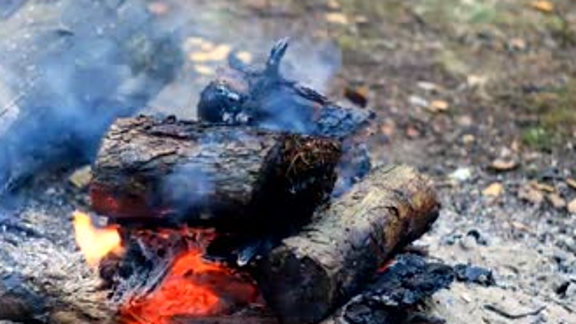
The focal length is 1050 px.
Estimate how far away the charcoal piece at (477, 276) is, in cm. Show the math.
Endpoints: (454, 270), (494, 277)
True span: about 17.8 cm
Span in pixels = sqrt((494 - 454)^2 + (277 - 270)^2) = 41 px
Distance from the camera = focal length * true span / span in pixels = 1050 * 17.8 / 41 = 455.9 cm
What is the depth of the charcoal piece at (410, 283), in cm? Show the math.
Endpoints: (352, 302), (455, 272)
True span: about 39.1 cm
Span in pixels = sqrt((455 - 352)^2 + (302 - 272)^2) = 107 px
Distance from the camera = focal length * true span / span in pixels = 1050 * 39.1 / 107 = 383.7 cm
